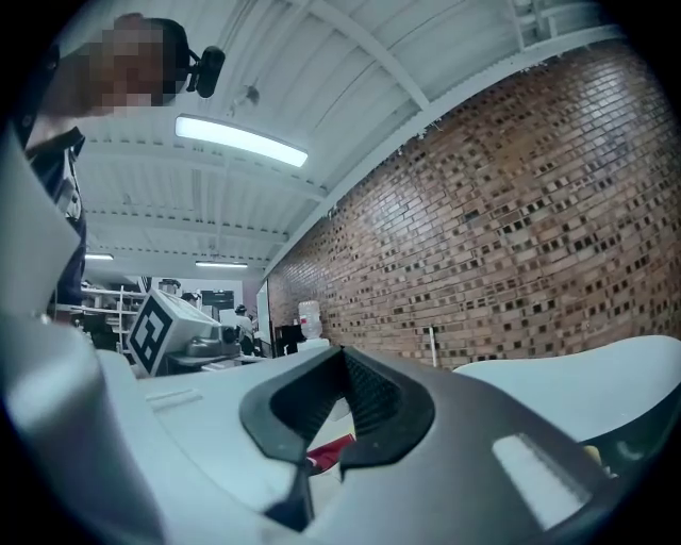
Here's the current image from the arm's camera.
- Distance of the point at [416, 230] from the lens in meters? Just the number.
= 1.16
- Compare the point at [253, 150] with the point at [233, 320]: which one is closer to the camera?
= point at [253, 150]
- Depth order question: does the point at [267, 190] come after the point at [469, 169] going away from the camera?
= yes
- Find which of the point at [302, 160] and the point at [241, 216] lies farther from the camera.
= point at [241, 216]
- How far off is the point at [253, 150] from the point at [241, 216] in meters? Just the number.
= 1.73
